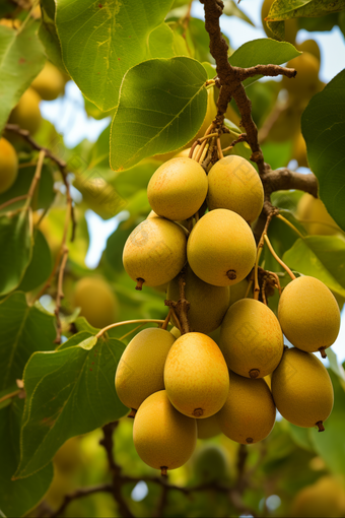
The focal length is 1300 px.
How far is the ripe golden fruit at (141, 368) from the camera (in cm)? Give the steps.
Edges: (153, 327), (133, 409)
Physical span: about 4.6 cm
Apparent span = sqrt((153 - 133)^2 + (409 - 327)^2) = 84 px
Depth = focal length * physical span / apparent span = 1300 * 4.6 / 84 = 71.2 cm
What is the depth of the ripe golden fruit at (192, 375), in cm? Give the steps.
Edges: (196, 332), (196, 418)
Physical span: about 4.5 cm
Apparent span = 418 - 332 = 86 px
Depth = focal length * physical span / apparent span = 1300 * 4.5 / 86 = 68.0 cm
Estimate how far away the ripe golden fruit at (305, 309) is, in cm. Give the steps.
Edges: (308, 276), (308, 352)
Physical span: about 4.2 cm
Apparent span = 352 - 276 = 76 px
Depth = focal length * physical span / apparent span = 1300 * 4.2 / 76 = 71.8 cm
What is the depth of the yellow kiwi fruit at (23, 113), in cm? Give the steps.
Edges: (38, 93), (20, 127)
Physical span: about 3.4 cm
Apparent span = sqrt((38 - 20)^2 + (127 - 93)^2) = 38 px
Depth = focal length * physical span / apparent span = 1300 * 3.4 / 38 = 116.3 cm
